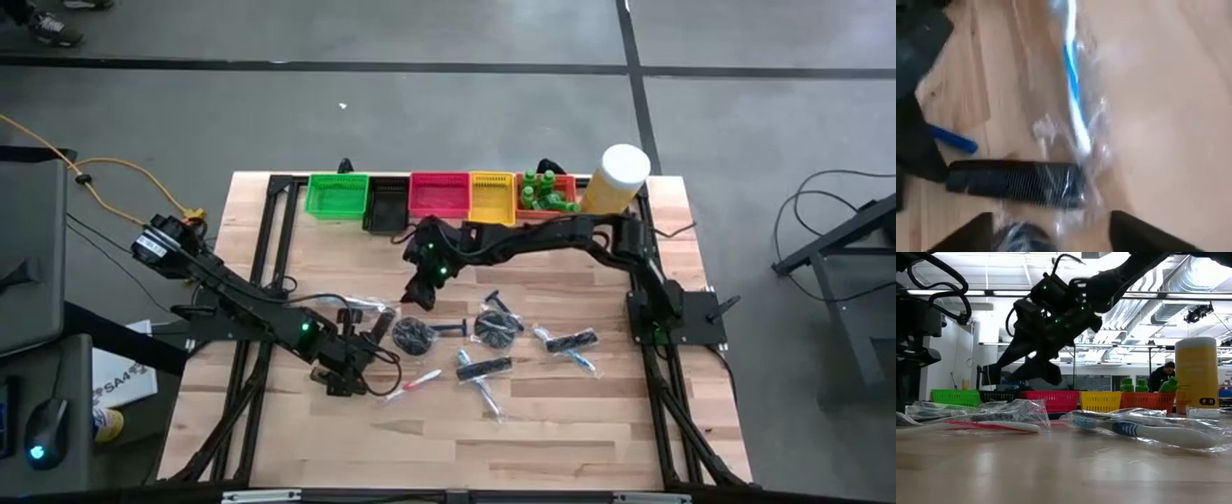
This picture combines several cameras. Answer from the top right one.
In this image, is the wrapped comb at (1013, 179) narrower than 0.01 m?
No

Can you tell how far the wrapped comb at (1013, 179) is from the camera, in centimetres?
Approx. 22 cm

